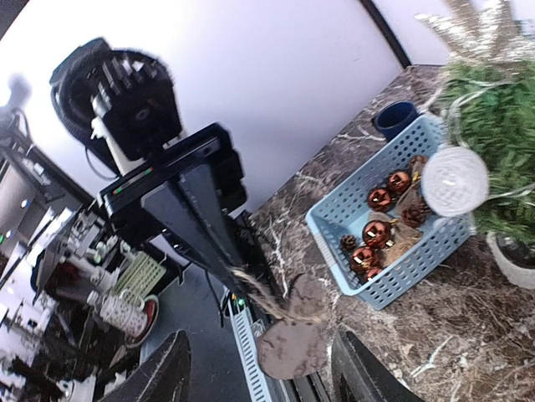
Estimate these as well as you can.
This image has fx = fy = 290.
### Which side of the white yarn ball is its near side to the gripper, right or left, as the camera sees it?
left

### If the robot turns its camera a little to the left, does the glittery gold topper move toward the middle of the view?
no

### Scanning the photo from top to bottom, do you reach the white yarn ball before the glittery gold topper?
no

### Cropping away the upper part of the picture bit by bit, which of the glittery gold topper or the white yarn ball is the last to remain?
the white yarn ball

